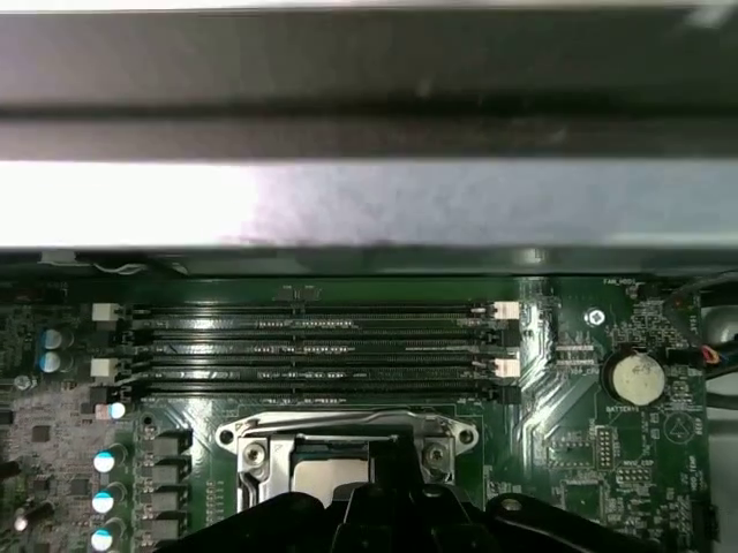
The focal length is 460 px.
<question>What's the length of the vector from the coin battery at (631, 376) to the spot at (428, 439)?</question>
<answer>8.2 cm</answer>
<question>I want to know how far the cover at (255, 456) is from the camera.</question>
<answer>17.5 cm</answer>
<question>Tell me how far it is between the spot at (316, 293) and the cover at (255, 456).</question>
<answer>6.7 cm</answer>
